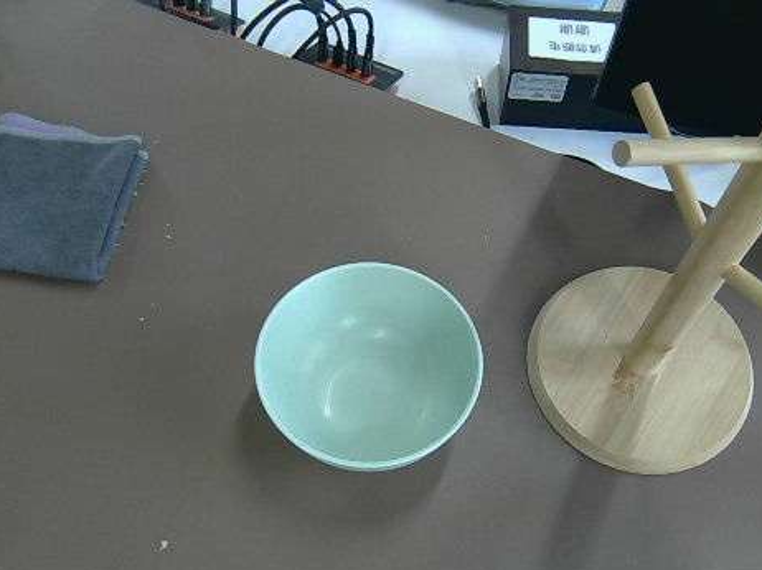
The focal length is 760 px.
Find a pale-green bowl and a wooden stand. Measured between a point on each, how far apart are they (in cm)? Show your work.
Pale-green bowl: pixel (366, 368), depth ≈ 49.6 cm
Wooden stand: pixel (642, 371), depth ≈ 49.4 cm
Gap across the image ≈ 17.8 cm
Depth gap = 49.6 − 49.4 = 0.2 cm
Total distance = √(gap across the image² + depth gap²) = √(17.8² + 0.2²) = 17.8 cm
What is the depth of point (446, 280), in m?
0.54
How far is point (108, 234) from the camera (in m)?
0.53
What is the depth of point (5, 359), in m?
0.50
